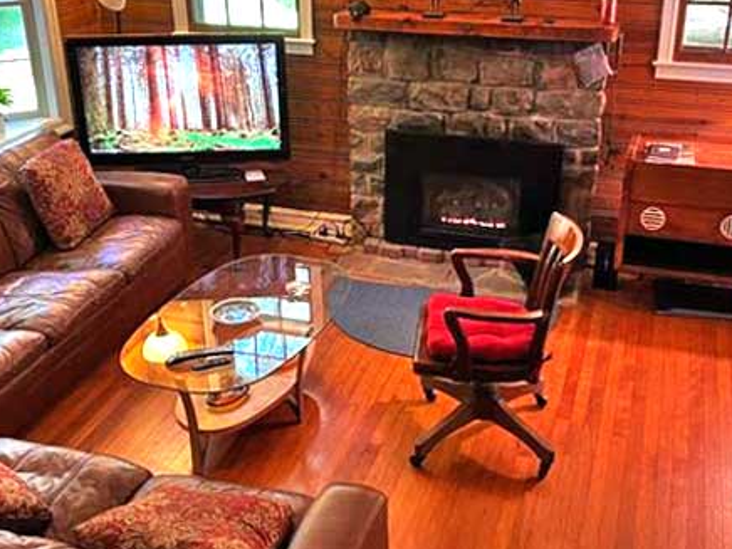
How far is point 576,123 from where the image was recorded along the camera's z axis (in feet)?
15.0

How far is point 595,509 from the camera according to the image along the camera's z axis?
312 centimetres

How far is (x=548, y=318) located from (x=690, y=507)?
2.70ft

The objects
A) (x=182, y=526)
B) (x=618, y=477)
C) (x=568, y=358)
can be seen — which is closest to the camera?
(x=182, y=526)

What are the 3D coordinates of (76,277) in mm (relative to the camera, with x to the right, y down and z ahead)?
(-1219, 14, 3843)

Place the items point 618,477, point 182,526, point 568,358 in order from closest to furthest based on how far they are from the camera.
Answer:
point 182,526 < point 618,477 < point 568,358

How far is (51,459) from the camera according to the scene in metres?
2.68

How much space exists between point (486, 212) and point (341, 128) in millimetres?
984

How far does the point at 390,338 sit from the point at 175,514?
91.6 inches

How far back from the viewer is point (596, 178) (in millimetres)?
4752

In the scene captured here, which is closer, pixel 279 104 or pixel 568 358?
pixel 568 358

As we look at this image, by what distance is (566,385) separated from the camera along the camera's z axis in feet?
12.7

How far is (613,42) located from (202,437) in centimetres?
267

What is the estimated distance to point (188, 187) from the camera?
4.65 metres

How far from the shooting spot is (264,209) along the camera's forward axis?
5157 millimetres

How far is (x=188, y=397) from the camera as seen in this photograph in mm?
3130

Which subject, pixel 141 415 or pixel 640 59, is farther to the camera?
pixel 640 59

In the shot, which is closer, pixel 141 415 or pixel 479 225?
pixel 141 415

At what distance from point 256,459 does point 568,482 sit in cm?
114

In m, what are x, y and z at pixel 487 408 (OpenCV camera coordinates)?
(0.45, 0.49, 3.35)

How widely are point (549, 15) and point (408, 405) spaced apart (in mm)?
2154

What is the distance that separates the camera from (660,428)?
11.7ft

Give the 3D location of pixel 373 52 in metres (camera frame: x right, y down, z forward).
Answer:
(0.04, -1.17, 4.80)
